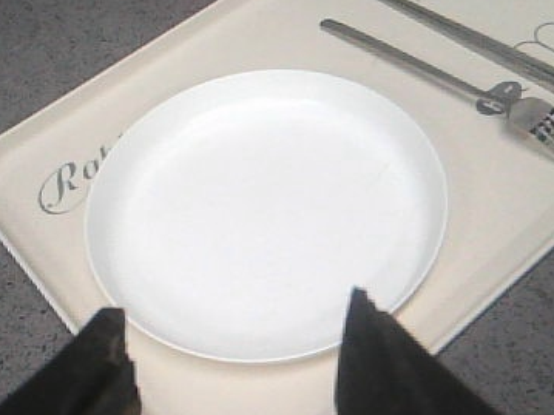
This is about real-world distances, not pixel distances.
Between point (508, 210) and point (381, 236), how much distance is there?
0.065 meters

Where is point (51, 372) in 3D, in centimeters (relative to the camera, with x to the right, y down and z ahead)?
(-2.8, 2.0, 9.3)

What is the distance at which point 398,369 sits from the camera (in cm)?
9.8

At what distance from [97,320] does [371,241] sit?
0.915 feet

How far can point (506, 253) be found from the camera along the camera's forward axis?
0.371 m

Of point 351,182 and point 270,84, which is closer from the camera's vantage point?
point 351,182

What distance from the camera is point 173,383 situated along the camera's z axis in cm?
34.8

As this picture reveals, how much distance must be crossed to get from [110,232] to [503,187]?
0.205 meters

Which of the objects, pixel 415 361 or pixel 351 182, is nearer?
pixel 415 361

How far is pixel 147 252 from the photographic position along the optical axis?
0.391 meters

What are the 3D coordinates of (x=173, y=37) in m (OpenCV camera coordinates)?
(-0.067, -0.110, 0.486)

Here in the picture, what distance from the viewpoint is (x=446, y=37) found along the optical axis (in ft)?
1.535

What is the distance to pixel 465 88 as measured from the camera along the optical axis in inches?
17.25

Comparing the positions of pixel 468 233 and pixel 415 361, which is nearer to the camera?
pixel 415 361

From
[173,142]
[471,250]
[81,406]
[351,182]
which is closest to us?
[81,406]

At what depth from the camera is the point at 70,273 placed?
0.390 metres

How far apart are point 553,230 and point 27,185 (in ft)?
0.931

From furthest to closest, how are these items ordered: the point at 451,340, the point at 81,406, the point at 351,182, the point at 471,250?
the point at 351,182, the point at 471,250, the point at 451,340, the point at 81,406

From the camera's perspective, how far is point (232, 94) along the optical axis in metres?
0.442

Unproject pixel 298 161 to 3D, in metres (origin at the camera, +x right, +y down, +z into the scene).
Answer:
(0.012, -0.026, 0.416)

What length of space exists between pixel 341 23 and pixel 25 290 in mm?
255

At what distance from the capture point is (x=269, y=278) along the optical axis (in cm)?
37.4

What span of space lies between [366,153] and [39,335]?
0.638ft
